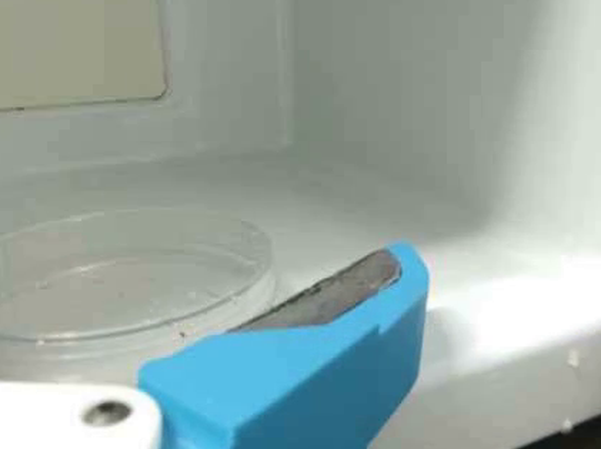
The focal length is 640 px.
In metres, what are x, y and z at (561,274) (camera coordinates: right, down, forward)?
(0.090, 0.017, 0.221)

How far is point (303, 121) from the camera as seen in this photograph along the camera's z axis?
1.351 feet

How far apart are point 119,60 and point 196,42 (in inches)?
1.84

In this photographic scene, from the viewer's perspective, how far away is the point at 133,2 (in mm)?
362

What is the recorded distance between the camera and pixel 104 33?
1.184 ft

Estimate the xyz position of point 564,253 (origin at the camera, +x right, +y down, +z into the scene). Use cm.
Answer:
(9.6, 1.0, 23.4)

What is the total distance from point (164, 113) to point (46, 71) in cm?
6.9

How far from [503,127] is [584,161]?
4.2cm

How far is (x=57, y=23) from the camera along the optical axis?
349 mm

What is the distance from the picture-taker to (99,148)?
14.85 inches

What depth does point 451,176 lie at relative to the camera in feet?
0.950

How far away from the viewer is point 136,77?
0.375 metres

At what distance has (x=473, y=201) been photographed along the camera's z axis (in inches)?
10.99

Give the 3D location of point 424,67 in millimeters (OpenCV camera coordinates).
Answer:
(58, -73, 295)

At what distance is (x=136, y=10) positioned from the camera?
0.364 metres
